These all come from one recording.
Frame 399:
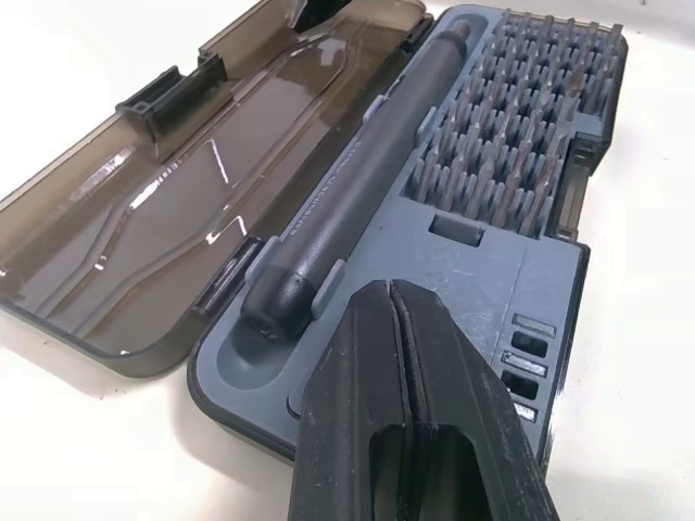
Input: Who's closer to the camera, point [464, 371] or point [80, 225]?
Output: point [464, 371]
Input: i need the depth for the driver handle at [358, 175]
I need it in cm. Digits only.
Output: 11.9
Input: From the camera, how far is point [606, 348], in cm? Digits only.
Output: 10.7
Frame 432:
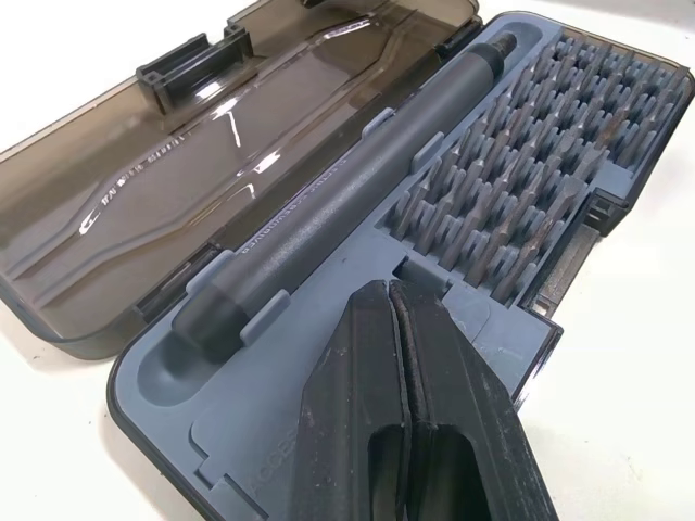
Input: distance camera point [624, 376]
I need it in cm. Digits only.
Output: 11.0
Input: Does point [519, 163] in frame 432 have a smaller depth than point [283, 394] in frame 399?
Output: No
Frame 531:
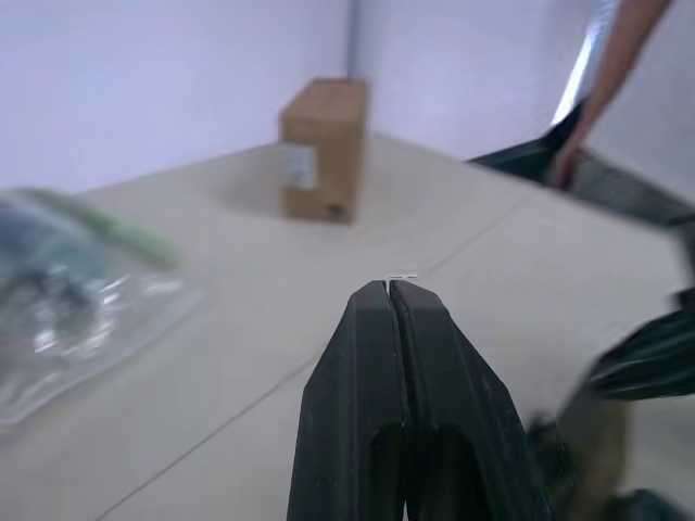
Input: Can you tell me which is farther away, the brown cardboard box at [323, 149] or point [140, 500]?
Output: brown cardboard box at [323, 149]
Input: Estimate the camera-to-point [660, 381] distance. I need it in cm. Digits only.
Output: 17.6
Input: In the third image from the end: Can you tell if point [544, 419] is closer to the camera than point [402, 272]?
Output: Yes
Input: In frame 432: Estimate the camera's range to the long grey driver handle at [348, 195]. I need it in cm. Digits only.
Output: 13.1
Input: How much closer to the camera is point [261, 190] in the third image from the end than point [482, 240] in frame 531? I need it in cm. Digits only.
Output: 35.5
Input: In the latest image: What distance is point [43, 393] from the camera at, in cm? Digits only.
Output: 27.4
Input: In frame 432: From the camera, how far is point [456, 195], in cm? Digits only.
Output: 13.4
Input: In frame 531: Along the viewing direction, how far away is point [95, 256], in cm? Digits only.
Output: 34.8
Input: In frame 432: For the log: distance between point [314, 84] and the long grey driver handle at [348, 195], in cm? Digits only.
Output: 6.6
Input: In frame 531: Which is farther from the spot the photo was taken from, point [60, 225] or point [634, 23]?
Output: point [634, 23]
